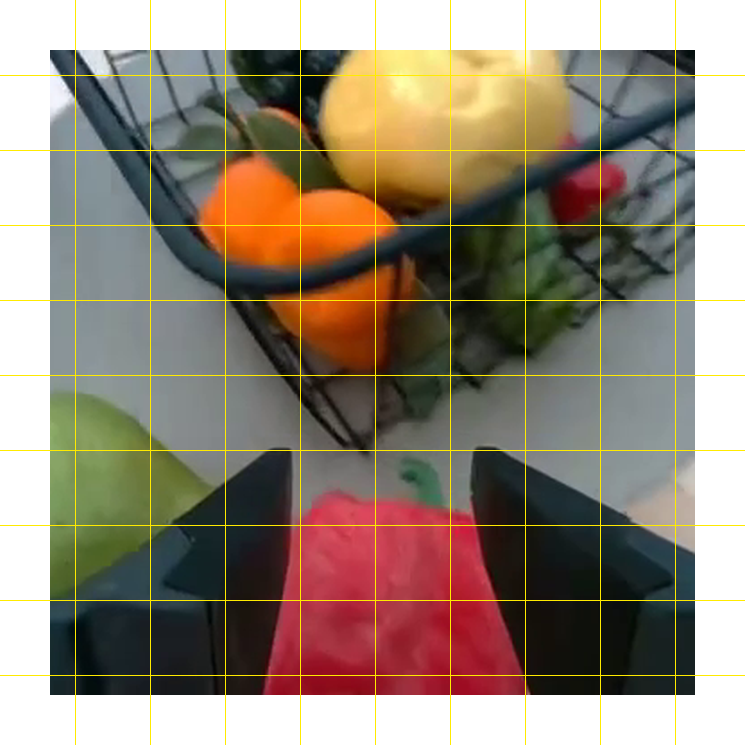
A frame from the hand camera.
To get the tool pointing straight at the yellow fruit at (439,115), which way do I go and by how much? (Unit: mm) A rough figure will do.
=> Lining up the fingers on the yellow fruit at (439,115) means moving them 18 millimetres right and 67 millimetres up.
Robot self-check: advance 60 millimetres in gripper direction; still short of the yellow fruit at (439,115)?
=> Yes.
